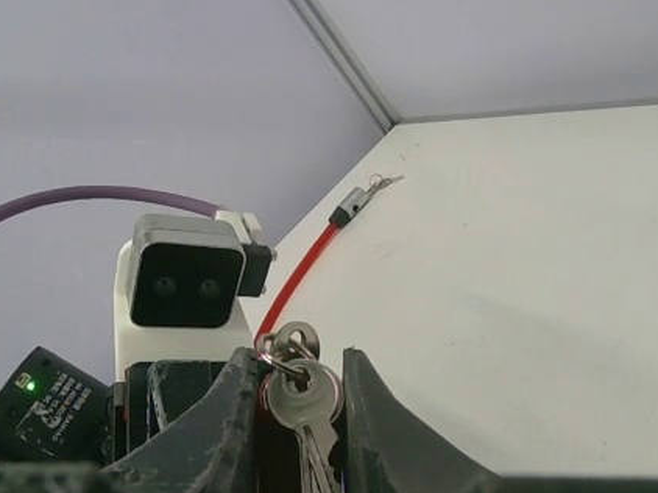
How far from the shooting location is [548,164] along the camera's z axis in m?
0.621

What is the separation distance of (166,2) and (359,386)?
34.66 inches

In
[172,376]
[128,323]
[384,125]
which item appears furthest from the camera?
[384,125]

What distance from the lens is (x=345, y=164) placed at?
3.379ft

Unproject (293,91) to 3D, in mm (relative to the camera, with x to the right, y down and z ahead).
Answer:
(-56, -243, 975)

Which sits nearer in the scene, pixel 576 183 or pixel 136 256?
pixel 136 256

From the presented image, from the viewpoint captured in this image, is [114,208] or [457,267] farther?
[114,208]

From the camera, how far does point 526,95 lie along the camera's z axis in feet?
2.487

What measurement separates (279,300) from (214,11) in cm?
45.2

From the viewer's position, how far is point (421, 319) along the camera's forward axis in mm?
555

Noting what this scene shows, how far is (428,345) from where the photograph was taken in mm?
521

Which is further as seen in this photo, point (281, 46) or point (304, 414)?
point (281, 46)

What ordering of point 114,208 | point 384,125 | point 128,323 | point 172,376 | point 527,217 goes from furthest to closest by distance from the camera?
point 384,125
point 114,208
point 527,217
point 128,323
point 172,376

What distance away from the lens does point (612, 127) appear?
602 millimetres

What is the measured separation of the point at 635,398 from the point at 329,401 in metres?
0.313

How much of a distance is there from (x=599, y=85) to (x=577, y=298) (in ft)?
1.016

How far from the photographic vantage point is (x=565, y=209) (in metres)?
0.548

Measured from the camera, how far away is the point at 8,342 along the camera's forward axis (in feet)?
2.749

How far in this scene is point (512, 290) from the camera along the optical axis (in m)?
0.507

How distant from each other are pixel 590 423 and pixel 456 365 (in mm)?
127

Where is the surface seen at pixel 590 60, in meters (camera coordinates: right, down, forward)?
(0.269, -0.191, 0.647)

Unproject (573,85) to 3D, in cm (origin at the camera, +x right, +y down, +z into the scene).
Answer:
(26.9, -17.7, 68.9)

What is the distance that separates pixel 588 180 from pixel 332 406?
1.669ft
